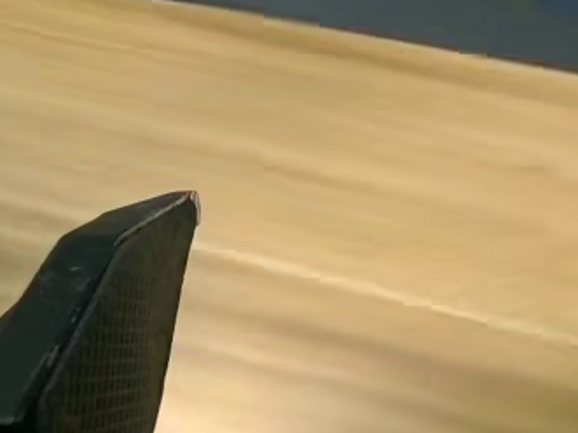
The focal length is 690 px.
So how far away from us is the point at column 376, row 320 in this picture? (in cm) Number only.
Answer: 21.1
How long would a straight line from the point at column 302, row 325 to the point at column 301, row 158 be? (in cm) Number only.
Answer: 5.9
Can you tell me which is farther away, the point at column 301, row 158 or the point at column 133, row 49?
Answer: point at column 133, row 49
